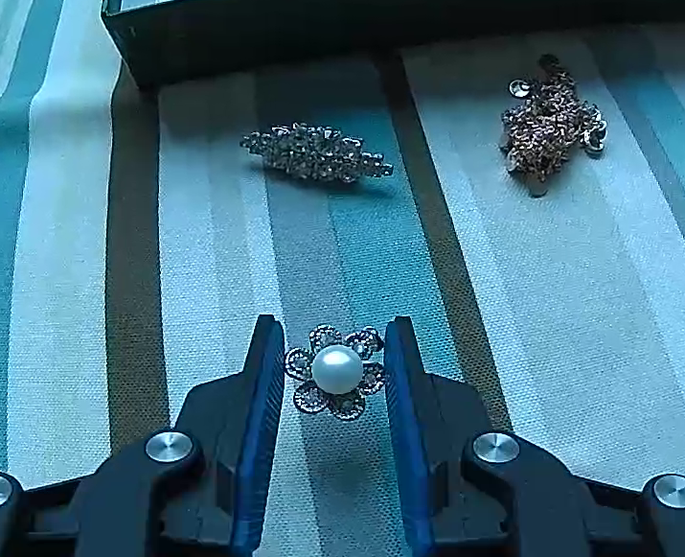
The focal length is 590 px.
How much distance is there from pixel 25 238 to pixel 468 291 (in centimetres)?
13.5

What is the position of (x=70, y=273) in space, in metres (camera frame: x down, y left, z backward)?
(0.000, 0.081, -0.162)

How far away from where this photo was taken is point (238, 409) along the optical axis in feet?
0.309

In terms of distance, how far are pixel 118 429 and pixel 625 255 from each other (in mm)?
144

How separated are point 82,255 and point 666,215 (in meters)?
0.175

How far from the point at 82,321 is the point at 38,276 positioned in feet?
0.076

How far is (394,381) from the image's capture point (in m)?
0.108

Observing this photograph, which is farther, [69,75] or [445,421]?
[69,75]

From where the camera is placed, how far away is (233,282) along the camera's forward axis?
0.158 metres

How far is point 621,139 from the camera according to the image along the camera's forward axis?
168mm

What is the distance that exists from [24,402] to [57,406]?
0.037 feet

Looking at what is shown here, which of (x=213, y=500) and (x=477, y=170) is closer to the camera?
(x=213, y=500)

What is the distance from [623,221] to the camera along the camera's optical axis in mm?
157

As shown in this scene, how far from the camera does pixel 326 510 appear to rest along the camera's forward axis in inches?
5.19

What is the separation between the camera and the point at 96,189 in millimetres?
173

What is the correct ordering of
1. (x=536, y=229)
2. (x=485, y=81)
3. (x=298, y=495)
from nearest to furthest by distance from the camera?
(x=298, y=495), (x=536, y=229), (x=485, y=81)

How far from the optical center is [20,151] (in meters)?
0.182

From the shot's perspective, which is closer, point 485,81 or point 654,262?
point 654,262

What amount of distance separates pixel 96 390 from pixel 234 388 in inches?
2.66

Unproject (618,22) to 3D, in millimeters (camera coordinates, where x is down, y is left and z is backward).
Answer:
(-92, -104, -186)

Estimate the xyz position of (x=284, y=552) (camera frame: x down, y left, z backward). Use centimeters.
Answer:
(6.5, 1.3, -12.8)

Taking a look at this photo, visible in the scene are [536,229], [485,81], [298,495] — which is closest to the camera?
[298,495]

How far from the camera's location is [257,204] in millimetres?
167
